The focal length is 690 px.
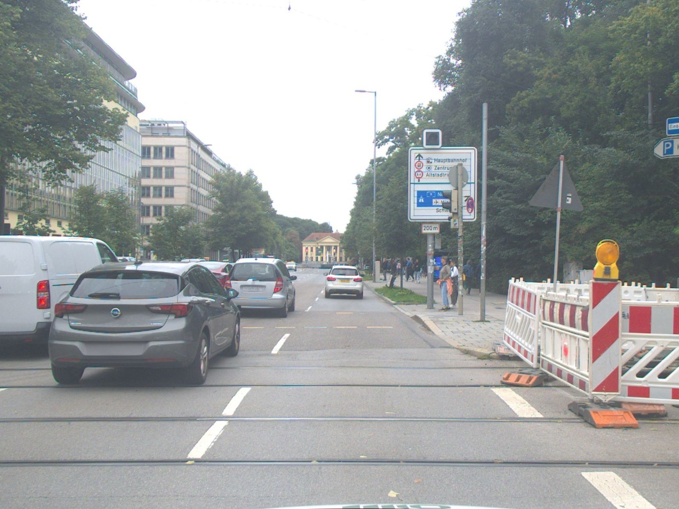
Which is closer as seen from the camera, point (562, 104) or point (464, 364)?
point (464, 364)

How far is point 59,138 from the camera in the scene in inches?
1248

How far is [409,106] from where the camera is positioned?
75.2 feet

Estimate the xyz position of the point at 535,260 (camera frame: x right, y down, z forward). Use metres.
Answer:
(8.08, 0.23, 28.00)

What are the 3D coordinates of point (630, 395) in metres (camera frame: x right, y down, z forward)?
(2.82, 1.31, 6.56)

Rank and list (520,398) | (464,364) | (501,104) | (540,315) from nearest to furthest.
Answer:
(520,398) < (540,315) < (464,364) < (501,104)

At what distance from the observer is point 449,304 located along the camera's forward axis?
22.7 meters

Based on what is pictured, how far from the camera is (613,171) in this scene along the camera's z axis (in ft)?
83.8

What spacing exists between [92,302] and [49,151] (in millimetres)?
22946

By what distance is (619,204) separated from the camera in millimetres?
24879

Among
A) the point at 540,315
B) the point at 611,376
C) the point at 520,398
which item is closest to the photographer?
the point at 611,376

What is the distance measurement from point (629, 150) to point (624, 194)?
1.56m

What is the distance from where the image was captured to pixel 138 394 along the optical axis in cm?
766

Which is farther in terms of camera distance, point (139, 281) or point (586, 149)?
point (586, 149)

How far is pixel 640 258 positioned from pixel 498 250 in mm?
7650

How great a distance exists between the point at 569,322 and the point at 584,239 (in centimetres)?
1903

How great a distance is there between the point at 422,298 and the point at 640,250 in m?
8.48

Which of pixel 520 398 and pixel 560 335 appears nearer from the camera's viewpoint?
pixel 520 398

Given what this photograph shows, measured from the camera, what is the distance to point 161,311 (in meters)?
7.48

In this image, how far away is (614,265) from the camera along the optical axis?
2539cm

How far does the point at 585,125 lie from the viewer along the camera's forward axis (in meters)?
30.1

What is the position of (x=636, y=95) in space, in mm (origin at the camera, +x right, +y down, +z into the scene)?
(12329, -6294, 28024)

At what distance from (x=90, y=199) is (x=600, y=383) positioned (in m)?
44.7
